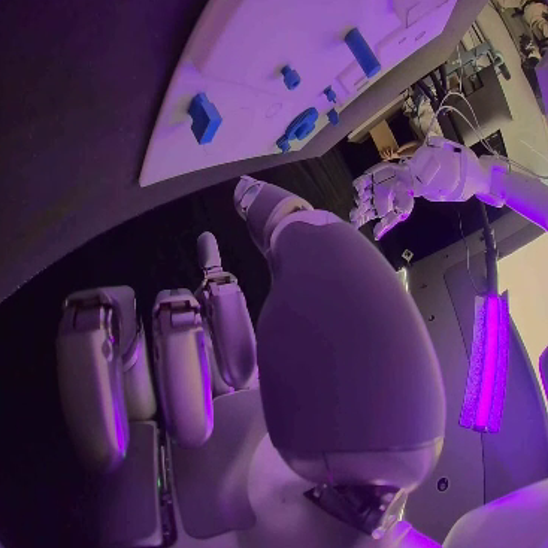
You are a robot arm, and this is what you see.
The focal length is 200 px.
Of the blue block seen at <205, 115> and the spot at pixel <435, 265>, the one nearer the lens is the blue block seen at <205, 115>.
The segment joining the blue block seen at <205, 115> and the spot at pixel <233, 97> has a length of 5 cm.
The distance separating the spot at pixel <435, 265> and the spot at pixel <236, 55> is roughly 302 cm.
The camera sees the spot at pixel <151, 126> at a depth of 12 cm.
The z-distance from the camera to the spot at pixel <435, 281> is 201 cm.
